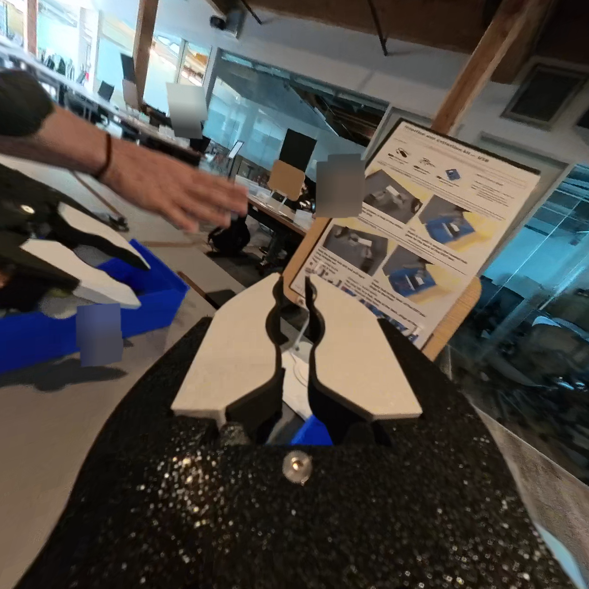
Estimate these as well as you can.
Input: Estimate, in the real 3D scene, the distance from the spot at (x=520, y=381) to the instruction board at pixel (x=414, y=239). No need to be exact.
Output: 259 cm.
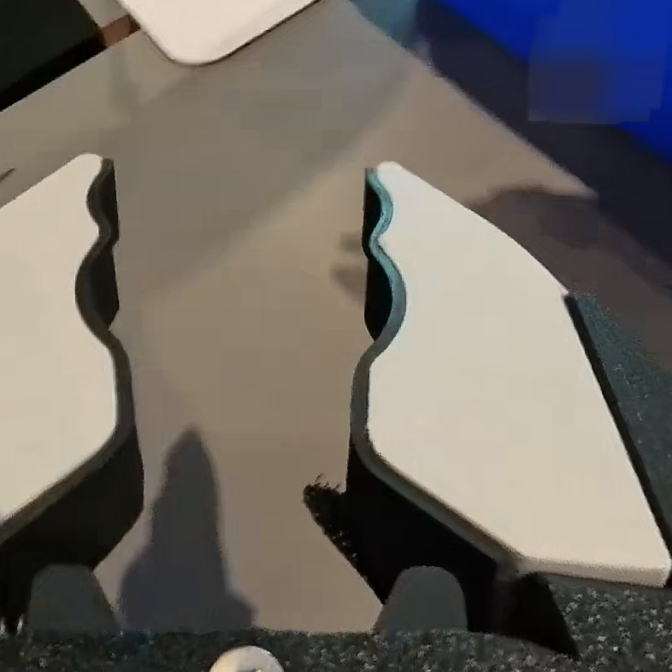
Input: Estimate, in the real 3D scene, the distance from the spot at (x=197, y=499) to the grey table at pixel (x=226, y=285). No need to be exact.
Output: 11 cm.
